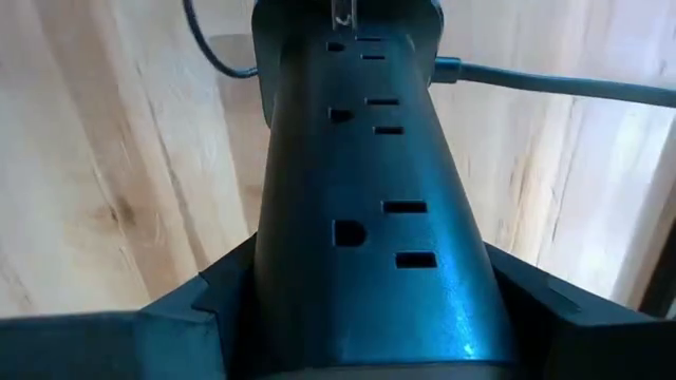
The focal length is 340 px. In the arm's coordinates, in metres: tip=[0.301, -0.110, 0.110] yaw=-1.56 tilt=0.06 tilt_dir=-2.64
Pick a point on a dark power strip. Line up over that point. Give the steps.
Dark power strip: at (363, 211)
Spot straight below the gripper: (350, 145)
Offset right in the image ≈ -0.006 m (as if seen from straight overhead; perspective puts the point's pixel right of the landing spot)
Offset up in the image ≈ 0.028 m (as if seen from straight overhead; perspective puts the point's pixel below the landing spot)
Image right, in the arm's axes = (cos(yaw), sin(yaw)) = (cos(-1.56), sin(-1.56)) = (0.011, -1.000)
Image up, in the arm's axes = (-sin(yaw), cos(yaw)) = (1.000, 0.011)
Move = offset right * image right + offset up * image up = -0.006 * (0.011, -1.000) + 0.028 * (1.000, 0.011) = (0.028, 0.006) m
Target = tip + move = (0.301, -0.110) + (0.028, 0.006) = (0.329, -0.104) m
Distance to move = sqrt(0.028^2 + 0.006^2) = 0.029 m
Already lined up (within 0.02 m)? 0.029 >= 0.02, so no
